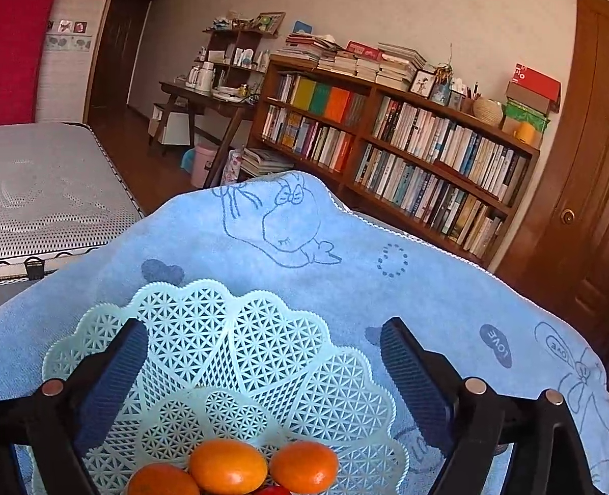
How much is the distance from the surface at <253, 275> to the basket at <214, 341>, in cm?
About 10.3 centimeters.
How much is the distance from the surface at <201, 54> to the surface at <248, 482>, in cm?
About 310.7 centimeters.
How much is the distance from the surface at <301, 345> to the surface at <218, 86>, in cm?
About 254.6 centimeters.
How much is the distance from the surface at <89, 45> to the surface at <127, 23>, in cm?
About 230.0 centimeters.
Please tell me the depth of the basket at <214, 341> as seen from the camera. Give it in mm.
About 217 millimeters.
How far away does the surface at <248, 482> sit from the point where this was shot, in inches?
About 5.3 inches.
